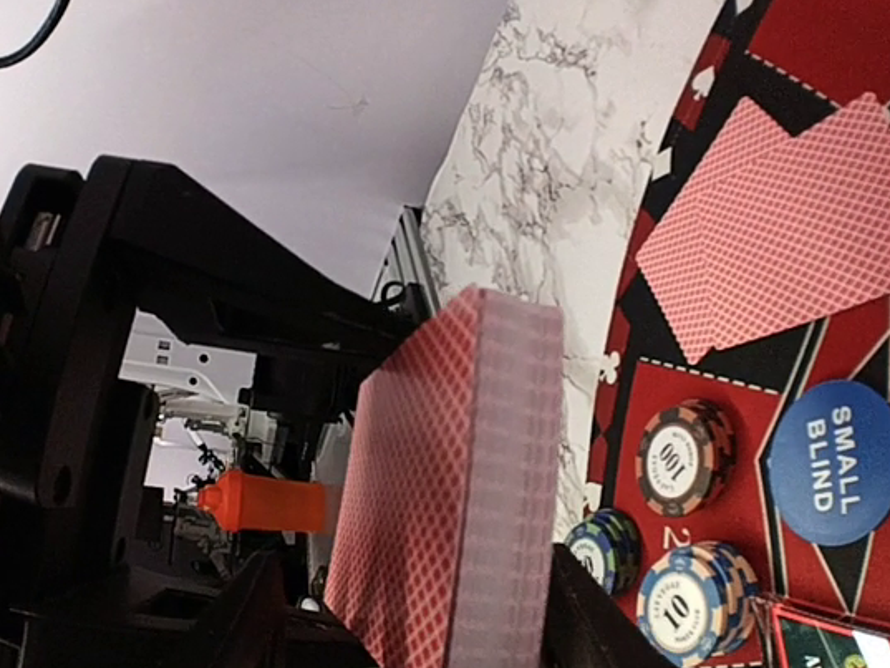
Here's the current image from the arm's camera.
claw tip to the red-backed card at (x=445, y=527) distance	3 cm.
